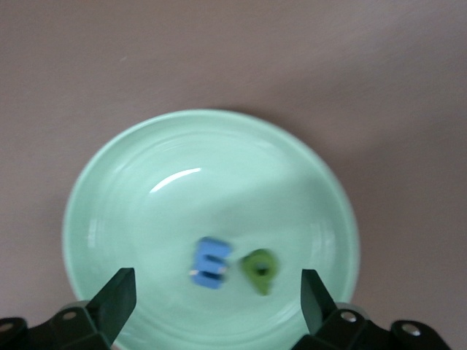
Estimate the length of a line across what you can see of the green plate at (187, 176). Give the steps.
True span ~ 19.5 cm
Opposite edges: (63, 229), (356, 229)
Span in pixels = 356 - 63 = 293 px
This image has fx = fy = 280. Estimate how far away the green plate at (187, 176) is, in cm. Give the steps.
Distance = focal length * true span / span in pixels = 280 * 19.5 / 293 = 18.6 cm
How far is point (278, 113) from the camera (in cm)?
19.3
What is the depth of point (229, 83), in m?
0.192
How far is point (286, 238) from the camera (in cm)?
20.7
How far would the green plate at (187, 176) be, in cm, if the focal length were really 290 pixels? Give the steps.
Distance = focal length * true span / span in pixels = 290 * 19.5 / 293 = 19.3 cm
